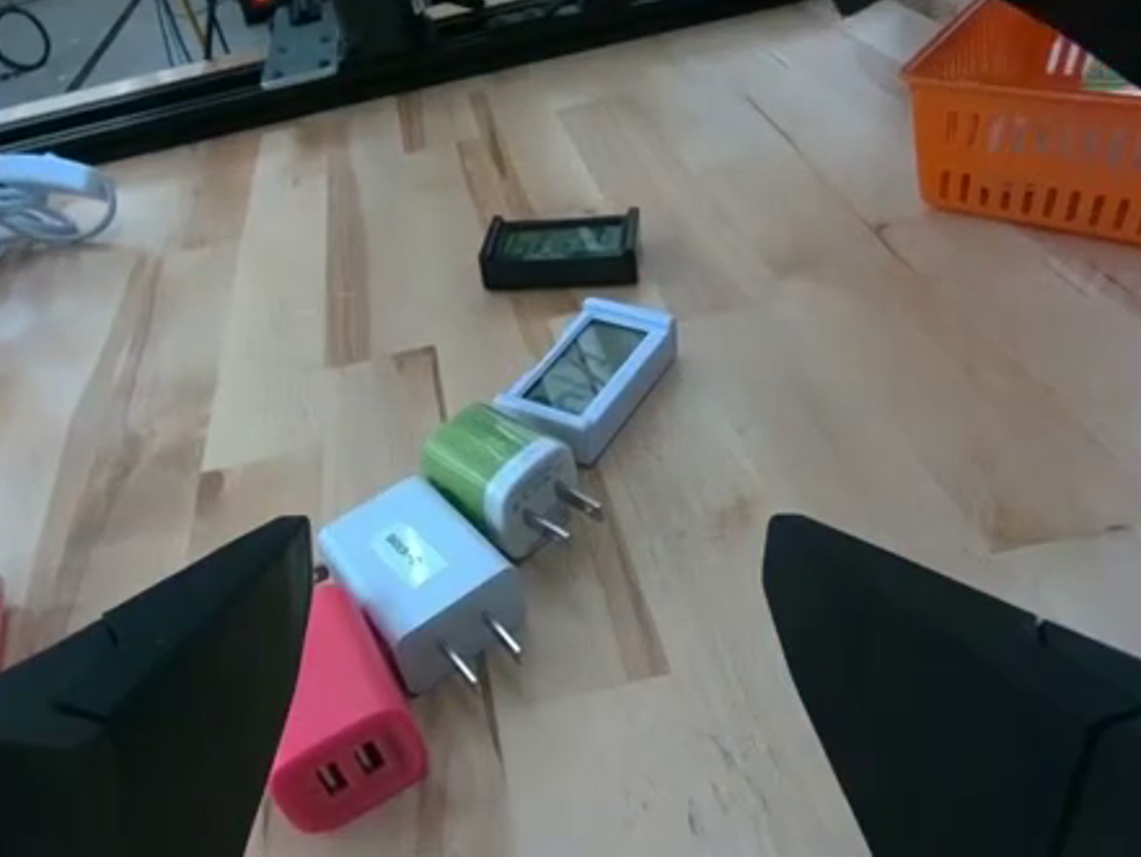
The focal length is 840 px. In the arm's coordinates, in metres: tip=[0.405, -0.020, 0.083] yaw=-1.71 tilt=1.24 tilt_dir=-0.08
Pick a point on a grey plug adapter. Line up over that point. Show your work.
Grey plug adapter: pixel (435, 586)
Spot straight below the gripper: below the image
Offset right in the image: about -0.033 m
Offset up in the image: about 0.055 m
Image right, in the arm's axes = (cos(yaw), sin(yaw)) = (cos(-1.71), sin(-1.71)) = (-0.139, -0.990)
Image up, in the arm's axes = (-sin(yaw), cos(yaw)) = (0.990, -0.139)
Move = offset right * image right + offset up * image up = -0.033 * (-0.139, -0.990) + 0.055 * (0.990, -0.139) = (0.059, 0.025) m
Goal = tip + move = (0.405, -0.020) + (0.059, 0.025) = (0.464, 0.005) m
Distance to move = sqrt(0.059^2 + 0.025^2) = 0.064 m
Lined up before the move (within 0.02 m)? 0.064 >= 0.02, so no
